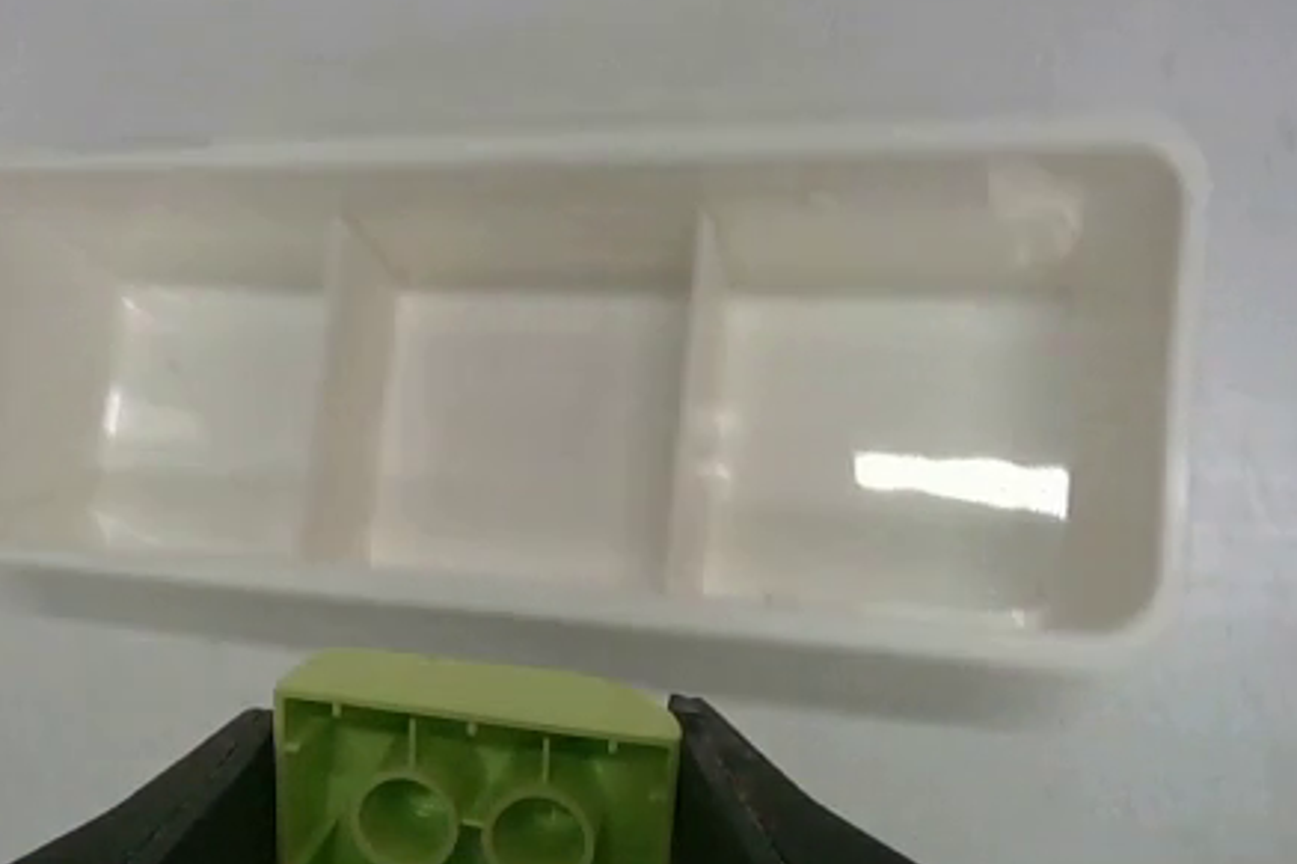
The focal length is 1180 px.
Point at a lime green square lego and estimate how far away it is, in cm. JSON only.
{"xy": [470, 809], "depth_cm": 12.9}
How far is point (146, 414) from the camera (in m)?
0.331
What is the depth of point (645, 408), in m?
0.286
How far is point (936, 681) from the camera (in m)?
0.263
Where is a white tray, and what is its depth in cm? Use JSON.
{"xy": [740, 384], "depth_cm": 27.9}
